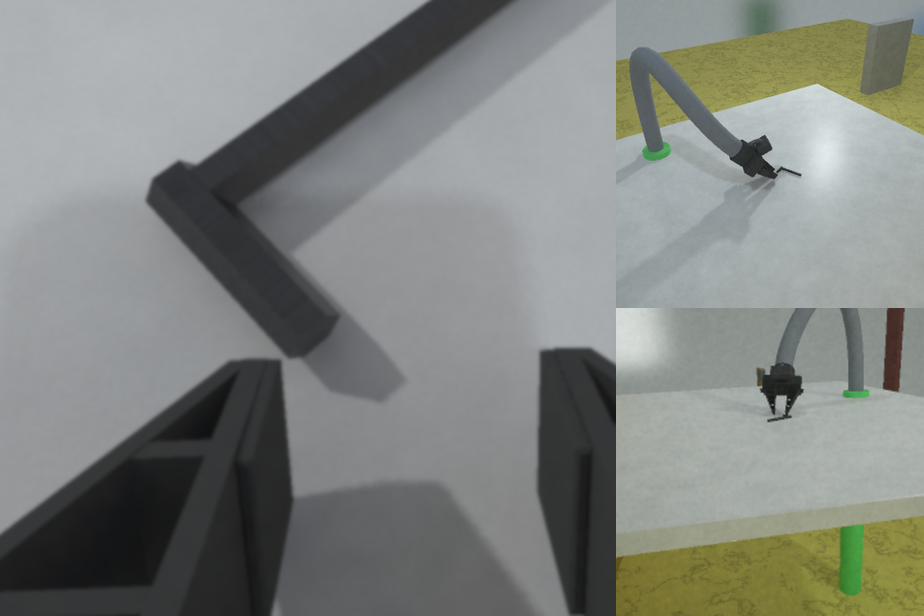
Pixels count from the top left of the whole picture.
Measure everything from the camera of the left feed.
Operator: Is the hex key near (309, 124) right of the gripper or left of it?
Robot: Left for the hex key near (309, 124).
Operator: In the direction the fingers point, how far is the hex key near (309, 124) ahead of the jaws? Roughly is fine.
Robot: 0.03 m forward.
